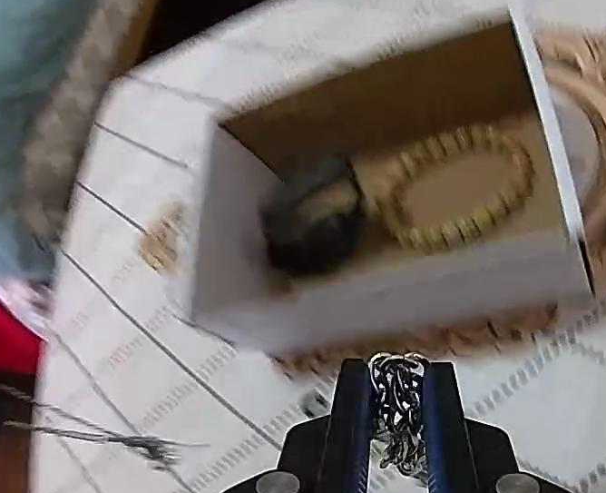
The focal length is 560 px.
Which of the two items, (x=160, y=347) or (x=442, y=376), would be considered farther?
(x=160, y=347)

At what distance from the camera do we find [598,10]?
287 millimetres

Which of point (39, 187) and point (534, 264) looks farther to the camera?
point (39, 187)

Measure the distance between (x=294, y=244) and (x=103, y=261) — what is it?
0.214m

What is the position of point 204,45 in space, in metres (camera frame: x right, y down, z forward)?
(-0.096, -0.184, 0.493)

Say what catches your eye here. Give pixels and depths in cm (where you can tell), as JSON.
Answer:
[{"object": "silver chain", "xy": [397, 405]}, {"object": "open box", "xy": [400, 294], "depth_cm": 22.6}]

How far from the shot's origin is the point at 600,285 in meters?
0.231

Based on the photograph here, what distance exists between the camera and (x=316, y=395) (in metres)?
0.291

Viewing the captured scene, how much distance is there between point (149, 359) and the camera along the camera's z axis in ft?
1.208

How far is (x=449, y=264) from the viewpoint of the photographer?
0.664ft

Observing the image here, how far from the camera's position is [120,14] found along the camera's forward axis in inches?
28.97

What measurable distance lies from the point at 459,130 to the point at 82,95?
0.542 metres

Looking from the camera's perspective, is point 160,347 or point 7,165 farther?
point 7,165

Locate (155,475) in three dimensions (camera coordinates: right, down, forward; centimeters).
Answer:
(-9.8, 14.4, 32.8)

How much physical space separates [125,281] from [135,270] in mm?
13

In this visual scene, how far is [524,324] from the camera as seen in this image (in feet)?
0.804

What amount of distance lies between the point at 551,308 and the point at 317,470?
0.190m

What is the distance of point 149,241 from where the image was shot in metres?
0.417
